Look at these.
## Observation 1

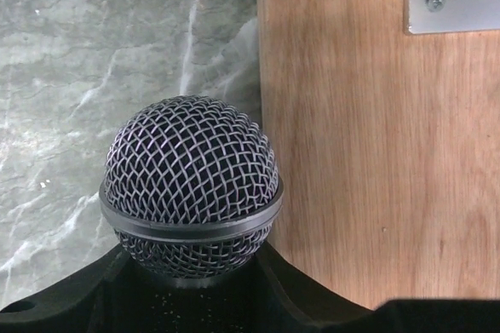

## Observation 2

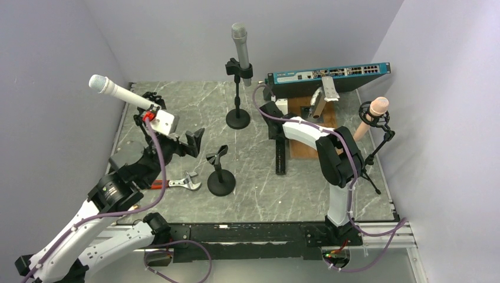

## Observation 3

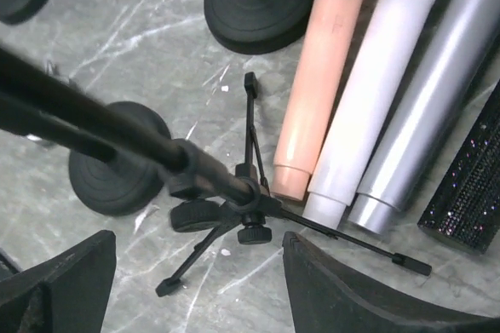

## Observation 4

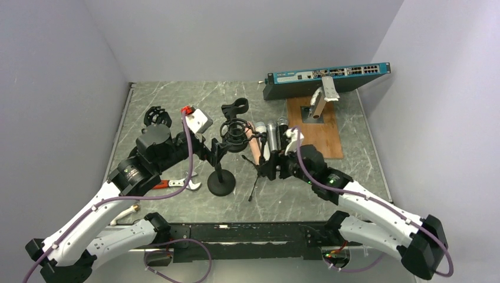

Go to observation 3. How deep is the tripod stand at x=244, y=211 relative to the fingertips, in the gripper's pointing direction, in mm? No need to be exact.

41mm

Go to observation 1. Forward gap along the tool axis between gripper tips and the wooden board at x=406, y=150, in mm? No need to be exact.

48mm

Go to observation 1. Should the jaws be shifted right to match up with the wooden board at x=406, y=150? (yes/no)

Yes

